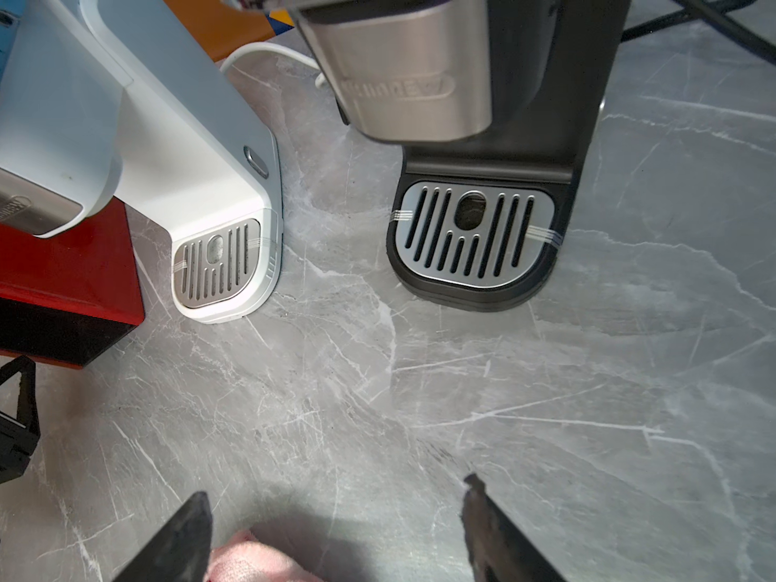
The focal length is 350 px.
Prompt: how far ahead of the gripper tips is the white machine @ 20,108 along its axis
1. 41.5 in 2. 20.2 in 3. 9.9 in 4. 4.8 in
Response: 4.

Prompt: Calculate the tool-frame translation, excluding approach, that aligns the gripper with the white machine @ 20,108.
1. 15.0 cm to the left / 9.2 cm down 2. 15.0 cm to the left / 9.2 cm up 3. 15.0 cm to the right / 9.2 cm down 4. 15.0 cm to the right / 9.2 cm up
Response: 2.

